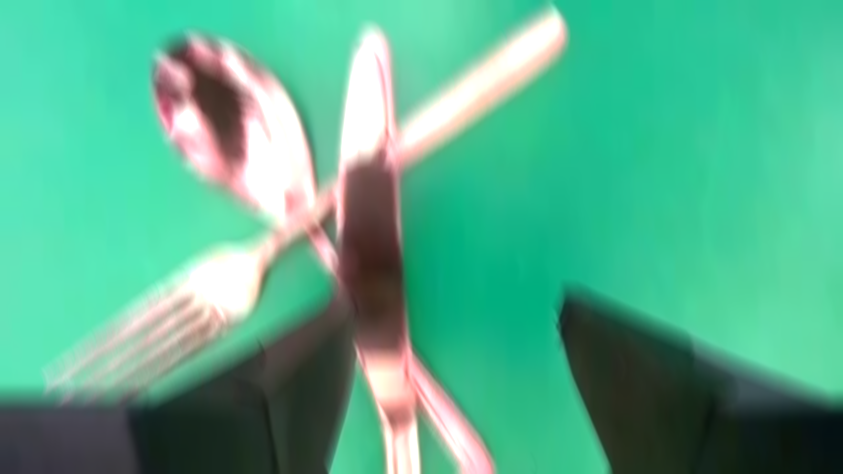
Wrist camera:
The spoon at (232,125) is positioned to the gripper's left.
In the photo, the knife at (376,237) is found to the left of the gripper.
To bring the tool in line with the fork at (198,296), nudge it left.
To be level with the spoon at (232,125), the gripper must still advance 3.3 cm.
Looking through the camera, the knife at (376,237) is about 12.4 cm away.
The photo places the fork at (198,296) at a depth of 13.4 cm.
